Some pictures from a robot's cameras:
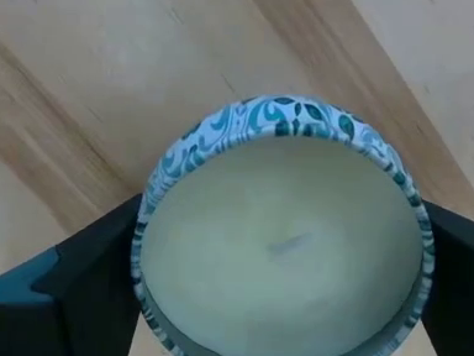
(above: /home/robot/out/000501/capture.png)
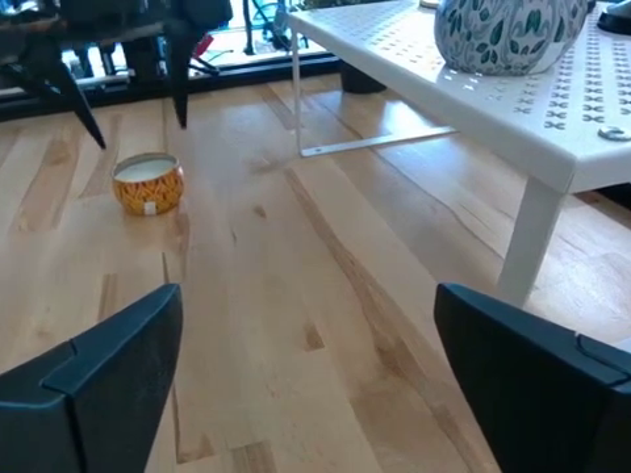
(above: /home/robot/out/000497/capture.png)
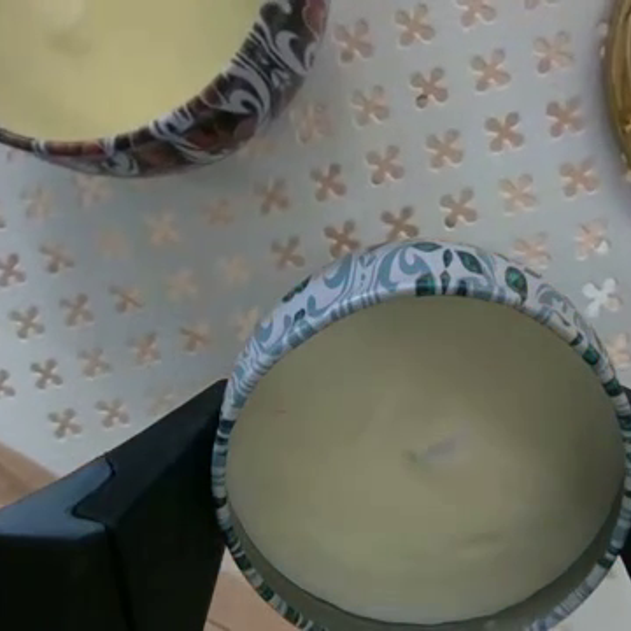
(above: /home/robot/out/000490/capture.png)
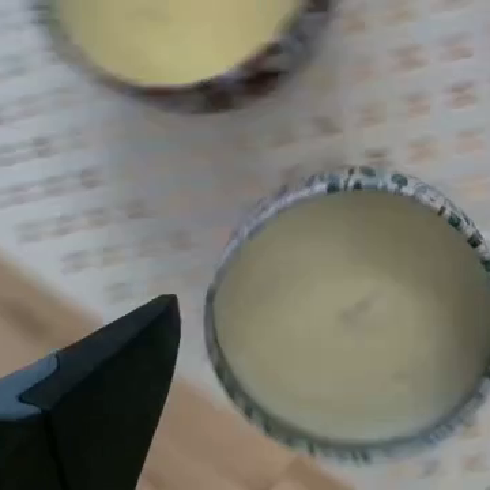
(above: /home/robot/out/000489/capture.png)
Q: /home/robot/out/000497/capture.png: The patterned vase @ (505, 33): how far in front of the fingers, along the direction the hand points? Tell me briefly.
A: About 10.2 cm.
